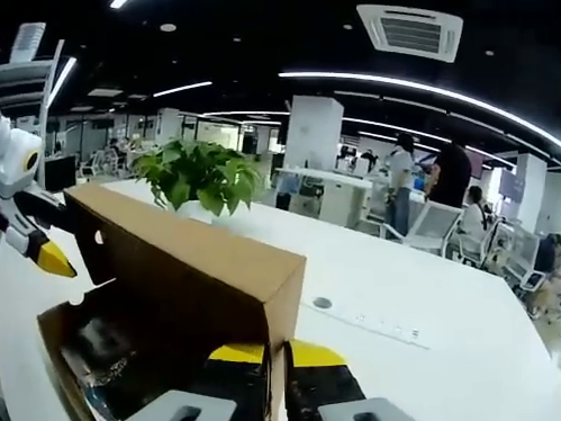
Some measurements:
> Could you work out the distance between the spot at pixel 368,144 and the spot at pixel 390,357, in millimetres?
About 6401 millimetres.
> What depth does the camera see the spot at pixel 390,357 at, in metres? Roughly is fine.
About 0.32 metres.
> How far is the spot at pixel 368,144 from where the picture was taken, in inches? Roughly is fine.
About 235 inches.
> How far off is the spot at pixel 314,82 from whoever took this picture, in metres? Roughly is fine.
About 4.75 metres.
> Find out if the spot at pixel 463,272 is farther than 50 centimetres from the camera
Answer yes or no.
Yes.
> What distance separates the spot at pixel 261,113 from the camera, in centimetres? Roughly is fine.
About 584 centimetres.
